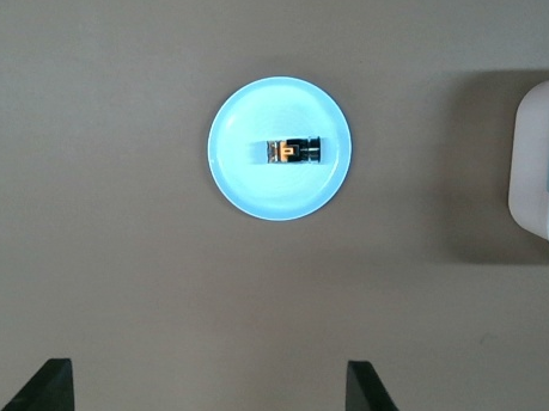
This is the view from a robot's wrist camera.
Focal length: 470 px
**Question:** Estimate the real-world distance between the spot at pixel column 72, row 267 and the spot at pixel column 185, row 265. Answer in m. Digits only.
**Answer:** 0.163

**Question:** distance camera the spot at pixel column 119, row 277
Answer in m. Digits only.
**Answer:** 0.643

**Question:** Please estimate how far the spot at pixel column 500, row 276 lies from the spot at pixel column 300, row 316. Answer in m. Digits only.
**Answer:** 0.282

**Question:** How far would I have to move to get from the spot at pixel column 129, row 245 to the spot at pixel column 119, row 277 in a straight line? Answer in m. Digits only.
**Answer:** 0.050

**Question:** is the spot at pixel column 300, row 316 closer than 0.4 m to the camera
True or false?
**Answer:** False.

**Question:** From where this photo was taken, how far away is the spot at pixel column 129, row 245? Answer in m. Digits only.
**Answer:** 0.637

